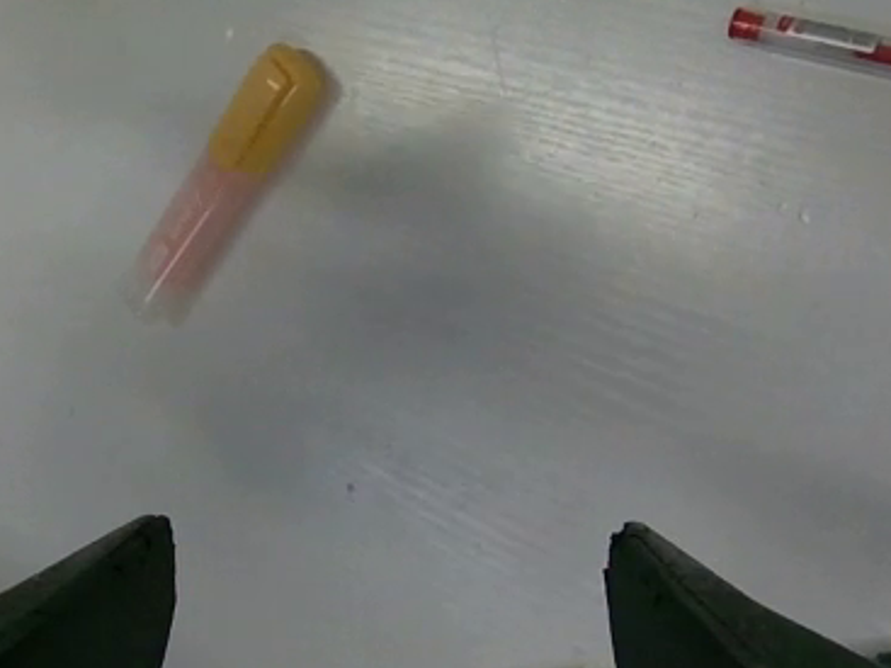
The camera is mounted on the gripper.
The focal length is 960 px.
1. What's the grasp width for the yellow marker at <282, 95>?
[a] 0.053 metres [b] 0.025 metres [c] 0.005 metres [d] 0.011 metres
[b]
